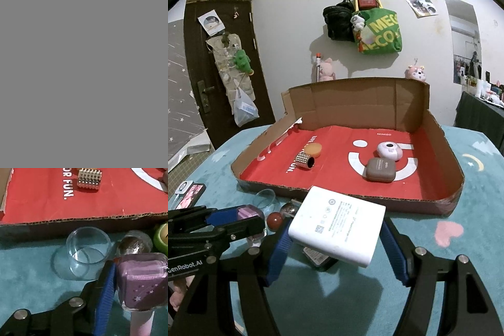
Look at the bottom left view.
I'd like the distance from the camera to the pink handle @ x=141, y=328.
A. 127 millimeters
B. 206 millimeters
A.
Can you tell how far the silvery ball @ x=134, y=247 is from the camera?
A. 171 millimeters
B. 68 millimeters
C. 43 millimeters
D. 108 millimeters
A.
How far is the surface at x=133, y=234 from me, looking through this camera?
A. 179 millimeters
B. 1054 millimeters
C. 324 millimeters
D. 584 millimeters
A.
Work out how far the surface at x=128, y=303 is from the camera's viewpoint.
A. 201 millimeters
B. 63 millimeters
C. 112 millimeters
C.
